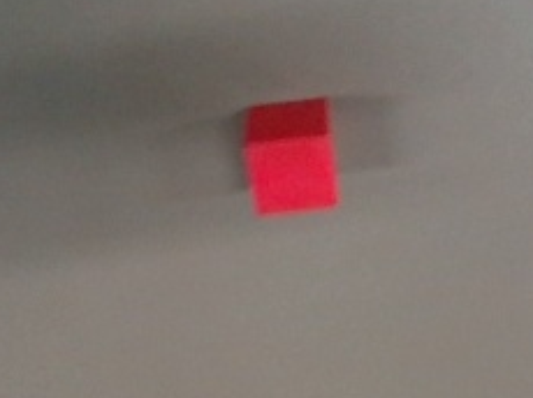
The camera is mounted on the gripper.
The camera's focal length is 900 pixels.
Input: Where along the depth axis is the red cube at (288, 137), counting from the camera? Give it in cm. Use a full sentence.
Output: The estimated depth of the red cube at (288, 137) from the camera is 36.9 cm.
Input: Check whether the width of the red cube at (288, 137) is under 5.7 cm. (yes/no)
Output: yes
